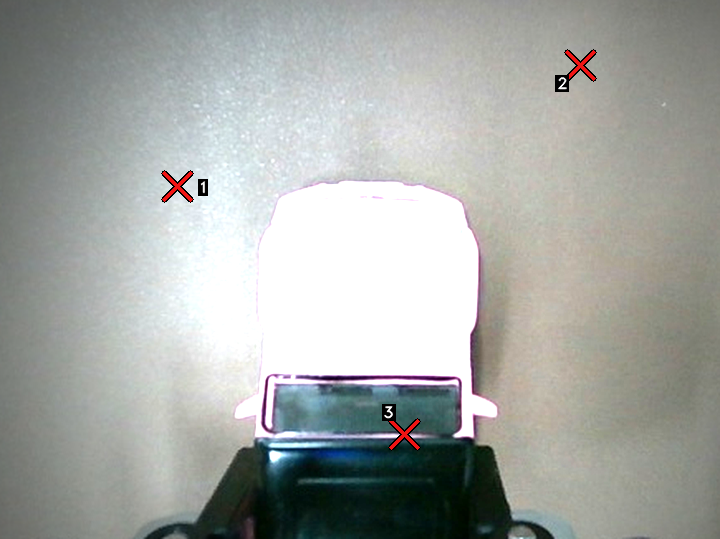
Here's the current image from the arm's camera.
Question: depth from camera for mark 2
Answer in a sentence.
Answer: Mark 2 sits about 16.3 centimetres away.

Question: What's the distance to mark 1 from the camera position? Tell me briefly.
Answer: Around 17.0 centimetres.

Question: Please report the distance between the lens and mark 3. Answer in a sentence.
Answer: The depth is 13.6 centimetres.

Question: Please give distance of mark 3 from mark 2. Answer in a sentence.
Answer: That's roughly 10.4 centimetres.

